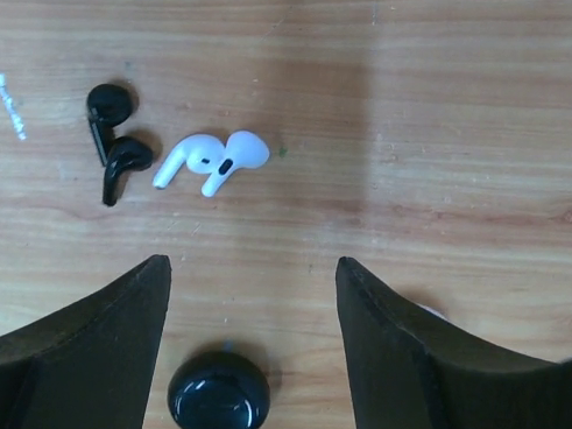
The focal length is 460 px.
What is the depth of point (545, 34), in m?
0.161
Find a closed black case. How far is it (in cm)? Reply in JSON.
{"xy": [219, 398], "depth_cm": 20.7}
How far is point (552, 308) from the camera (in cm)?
20.7
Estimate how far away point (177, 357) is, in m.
0.223
